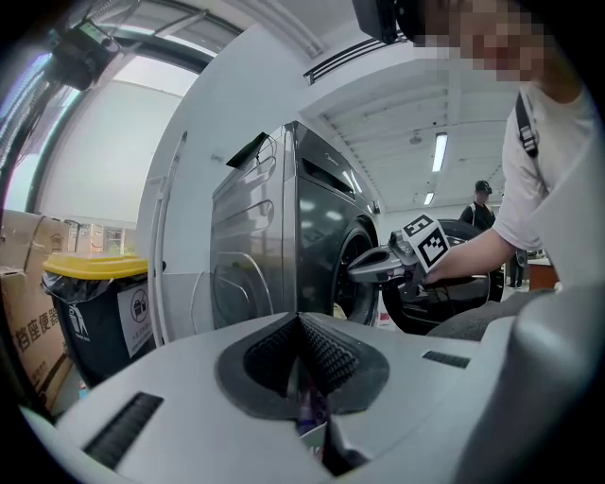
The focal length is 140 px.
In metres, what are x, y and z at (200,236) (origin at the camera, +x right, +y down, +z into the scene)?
(-0.526, -0.034, 0.666)

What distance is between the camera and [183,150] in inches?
22.81

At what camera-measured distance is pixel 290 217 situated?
0.208 meters

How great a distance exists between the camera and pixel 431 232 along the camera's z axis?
182 mm

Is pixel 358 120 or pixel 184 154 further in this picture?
pixel 358 120

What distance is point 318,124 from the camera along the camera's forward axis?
1.654 m

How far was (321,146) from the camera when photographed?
10.31 inches

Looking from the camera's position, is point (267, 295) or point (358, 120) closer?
point (267, 295)

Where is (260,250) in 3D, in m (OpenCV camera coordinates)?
(-0.074, 0.012, 0.256)

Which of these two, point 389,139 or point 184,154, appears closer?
point 184,154

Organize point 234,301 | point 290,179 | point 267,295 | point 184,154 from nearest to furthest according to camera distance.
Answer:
1. point 290,179
2. point 267,295
3. point 234,301
4. point 184,154

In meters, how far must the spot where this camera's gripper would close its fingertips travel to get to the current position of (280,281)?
0.115

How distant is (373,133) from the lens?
6.064ft

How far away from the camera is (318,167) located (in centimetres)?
24.4

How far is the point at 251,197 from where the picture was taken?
0.288m

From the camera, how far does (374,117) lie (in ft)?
5.036

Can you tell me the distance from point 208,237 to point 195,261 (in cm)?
14.4

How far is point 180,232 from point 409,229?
0.882 meters

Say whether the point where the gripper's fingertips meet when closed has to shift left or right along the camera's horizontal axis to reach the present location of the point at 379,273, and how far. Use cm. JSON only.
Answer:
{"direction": "right", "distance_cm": 13.2}

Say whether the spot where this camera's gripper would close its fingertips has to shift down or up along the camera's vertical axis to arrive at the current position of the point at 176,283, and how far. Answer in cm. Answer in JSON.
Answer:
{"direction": "down", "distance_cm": 9.8}

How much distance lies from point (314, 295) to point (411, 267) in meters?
0.171

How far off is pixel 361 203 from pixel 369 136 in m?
2.483

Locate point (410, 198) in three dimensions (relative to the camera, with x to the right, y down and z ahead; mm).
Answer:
(3818, -1541, 4132)

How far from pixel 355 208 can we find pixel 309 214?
0.599ft

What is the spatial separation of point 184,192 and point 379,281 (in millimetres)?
900

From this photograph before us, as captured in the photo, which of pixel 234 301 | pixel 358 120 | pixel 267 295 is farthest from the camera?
pixel 358 120

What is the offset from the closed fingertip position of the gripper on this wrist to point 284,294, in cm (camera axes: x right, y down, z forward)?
(-3.3, 2.5, 10.2)
